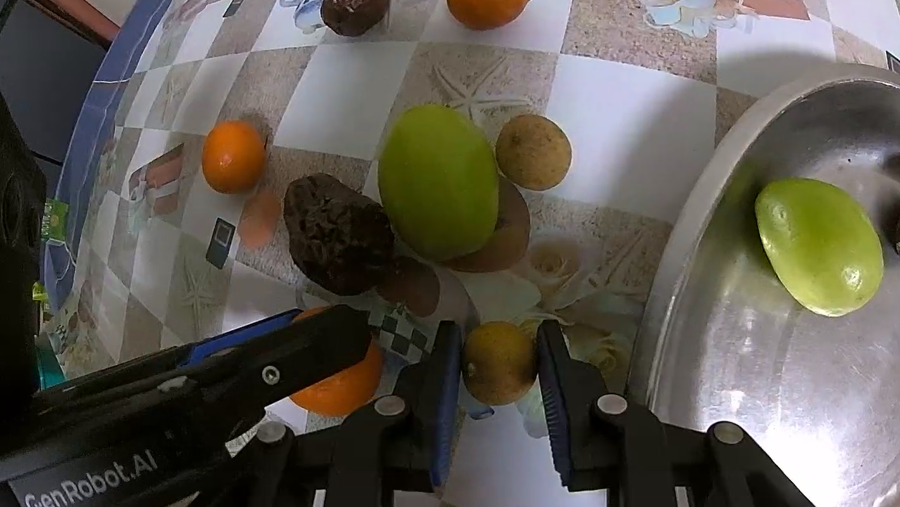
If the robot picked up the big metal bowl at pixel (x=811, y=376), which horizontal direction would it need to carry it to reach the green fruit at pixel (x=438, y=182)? left
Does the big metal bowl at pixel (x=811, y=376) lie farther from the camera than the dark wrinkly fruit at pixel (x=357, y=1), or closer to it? closer
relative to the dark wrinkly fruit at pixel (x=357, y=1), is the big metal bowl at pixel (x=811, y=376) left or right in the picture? right
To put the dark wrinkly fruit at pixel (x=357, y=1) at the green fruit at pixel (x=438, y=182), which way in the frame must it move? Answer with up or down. down
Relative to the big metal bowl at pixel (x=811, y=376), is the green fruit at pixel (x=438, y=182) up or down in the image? up
